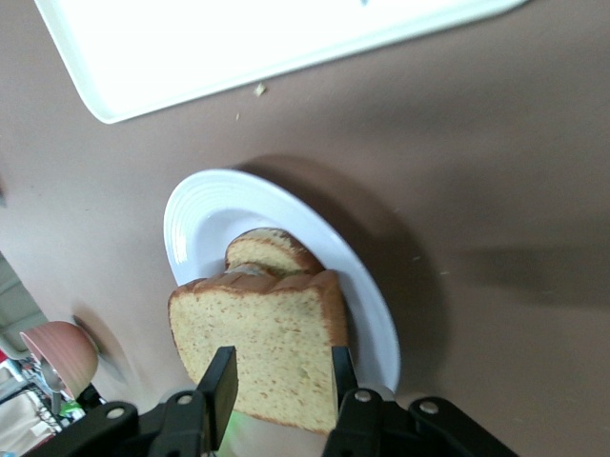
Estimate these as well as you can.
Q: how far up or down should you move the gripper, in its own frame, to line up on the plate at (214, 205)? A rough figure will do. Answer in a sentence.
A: It's 7 centimeters up in the gripper's frame.
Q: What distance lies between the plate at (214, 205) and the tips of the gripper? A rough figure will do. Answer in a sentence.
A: The gap is 13 centimeters.
